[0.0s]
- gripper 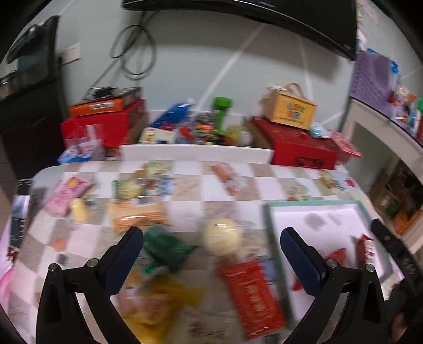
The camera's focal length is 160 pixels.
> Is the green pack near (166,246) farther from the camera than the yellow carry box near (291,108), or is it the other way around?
yellow carry box
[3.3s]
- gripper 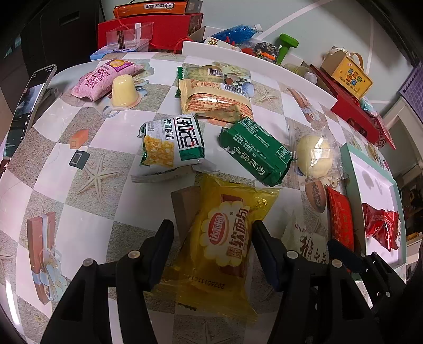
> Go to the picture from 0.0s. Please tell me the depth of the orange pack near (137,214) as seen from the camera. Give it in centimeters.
22.3
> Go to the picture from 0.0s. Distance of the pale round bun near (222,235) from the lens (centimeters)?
21.4
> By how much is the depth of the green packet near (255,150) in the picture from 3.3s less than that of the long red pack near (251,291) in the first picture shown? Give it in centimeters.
2.8
